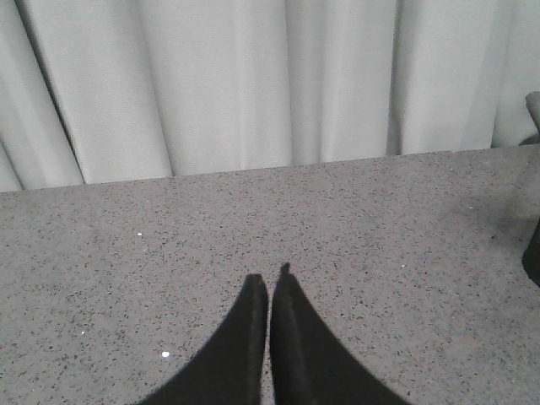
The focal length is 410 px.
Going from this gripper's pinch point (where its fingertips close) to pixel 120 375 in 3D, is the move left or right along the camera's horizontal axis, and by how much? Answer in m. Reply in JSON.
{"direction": "left", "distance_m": 0.111}

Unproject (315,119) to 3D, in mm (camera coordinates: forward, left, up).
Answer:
(543, -58, 87)

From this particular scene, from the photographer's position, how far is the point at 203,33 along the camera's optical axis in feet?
1.545

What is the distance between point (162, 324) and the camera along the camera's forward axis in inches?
13.72

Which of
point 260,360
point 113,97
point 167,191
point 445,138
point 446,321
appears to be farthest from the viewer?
point 445,138

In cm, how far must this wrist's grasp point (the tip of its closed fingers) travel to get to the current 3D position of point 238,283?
27.5

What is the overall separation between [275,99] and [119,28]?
0.183m

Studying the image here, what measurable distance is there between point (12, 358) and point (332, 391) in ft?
1.151

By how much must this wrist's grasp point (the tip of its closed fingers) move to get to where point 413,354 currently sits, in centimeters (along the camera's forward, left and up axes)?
(20.6, -11.0, -9.7)

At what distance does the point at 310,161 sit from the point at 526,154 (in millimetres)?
290

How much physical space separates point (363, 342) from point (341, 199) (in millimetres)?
190

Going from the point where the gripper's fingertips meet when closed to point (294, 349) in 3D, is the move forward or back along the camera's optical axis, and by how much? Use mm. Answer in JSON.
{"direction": "back", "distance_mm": 40}

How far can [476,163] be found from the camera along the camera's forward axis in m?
0.551

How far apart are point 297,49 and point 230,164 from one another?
0.170 meters

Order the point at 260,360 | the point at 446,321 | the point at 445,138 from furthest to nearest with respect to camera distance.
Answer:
the point at 445,138
the point at 446,321
the point at 260,360

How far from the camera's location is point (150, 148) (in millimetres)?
510

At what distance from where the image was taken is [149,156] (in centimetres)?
51.5

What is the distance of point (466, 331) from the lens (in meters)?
0.339

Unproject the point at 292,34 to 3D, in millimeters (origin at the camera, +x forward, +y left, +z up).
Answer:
(481, -25, 175)

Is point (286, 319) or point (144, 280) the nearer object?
point (286, 319)

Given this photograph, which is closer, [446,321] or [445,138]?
[446,321]

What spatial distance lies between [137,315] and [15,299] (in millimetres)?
115

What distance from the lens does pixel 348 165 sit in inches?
21.63

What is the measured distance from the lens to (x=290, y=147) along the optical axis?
542 mm

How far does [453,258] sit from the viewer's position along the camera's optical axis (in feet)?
1.334

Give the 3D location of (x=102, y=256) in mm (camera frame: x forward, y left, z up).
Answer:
(416, 167, -70)

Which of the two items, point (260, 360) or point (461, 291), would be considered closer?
point (260, 360)
